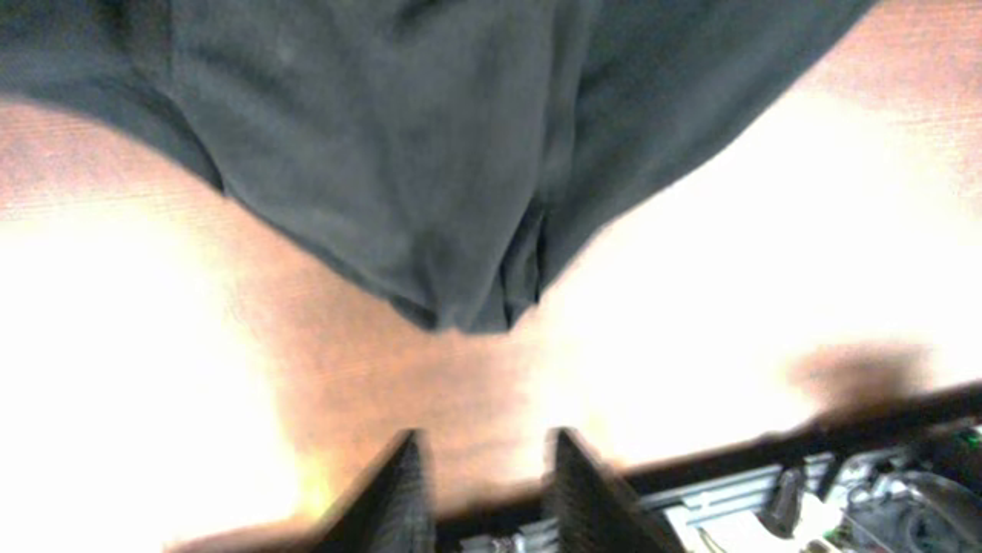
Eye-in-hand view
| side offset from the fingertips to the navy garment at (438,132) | 2.2 centimeters to the left |
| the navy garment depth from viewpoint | 20.7 centimeters |
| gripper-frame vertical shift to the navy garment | 3.5 centimeters up |
